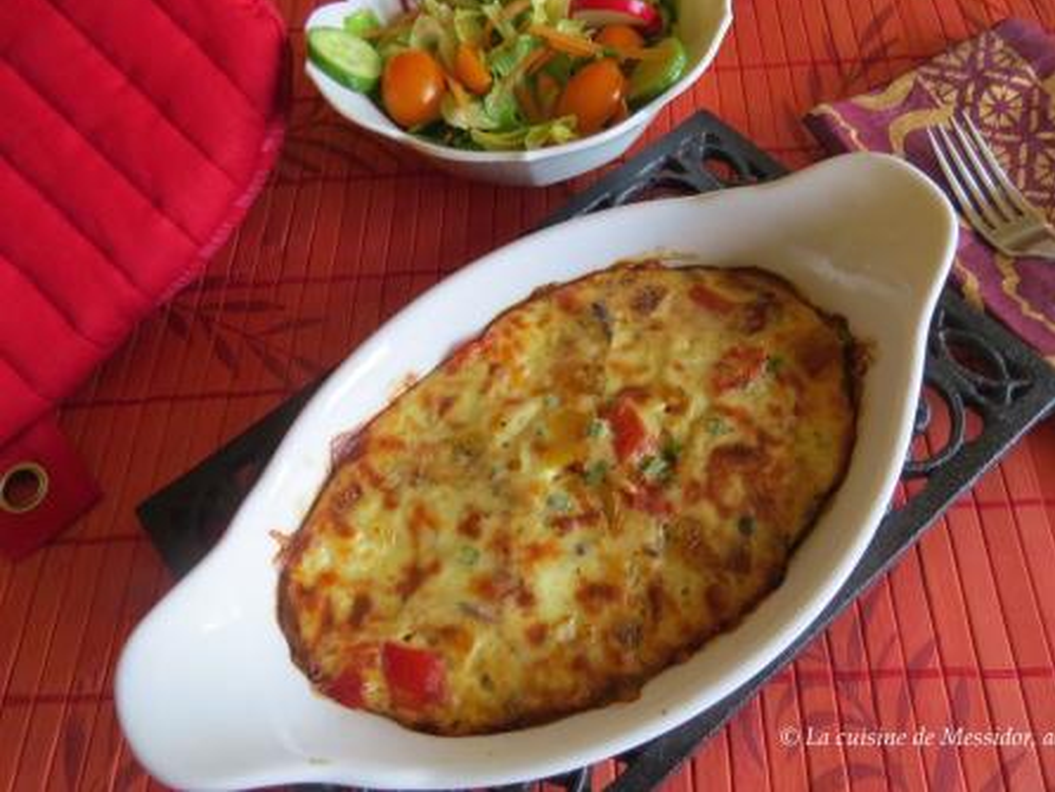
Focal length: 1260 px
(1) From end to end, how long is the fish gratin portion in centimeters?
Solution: ~19.7 cm
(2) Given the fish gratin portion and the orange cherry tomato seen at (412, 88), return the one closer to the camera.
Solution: The fish gratin portion
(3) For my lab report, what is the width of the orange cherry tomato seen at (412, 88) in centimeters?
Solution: ~2.3 cm
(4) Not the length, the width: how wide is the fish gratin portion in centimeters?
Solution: ~11.7 cm
